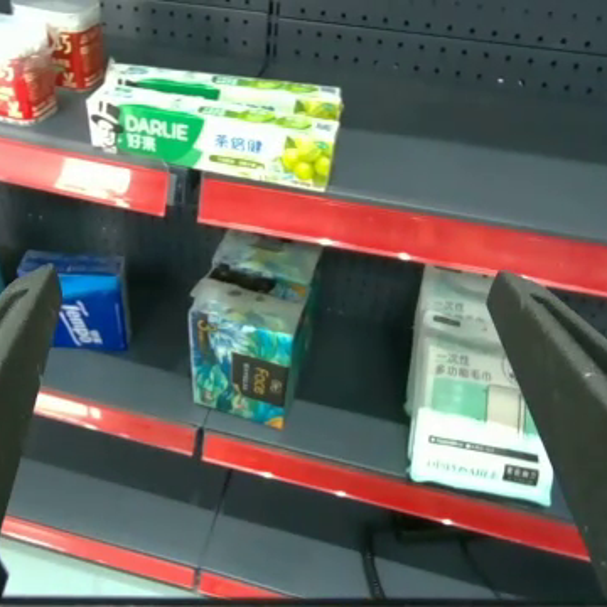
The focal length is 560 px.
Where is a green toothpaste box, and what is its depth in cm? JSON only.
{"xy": [277, 95], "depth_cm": 51.1}
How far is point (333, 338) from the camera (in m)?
0.913
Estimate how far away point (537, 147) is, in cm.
56.2
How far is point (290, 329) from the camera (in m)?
0.655
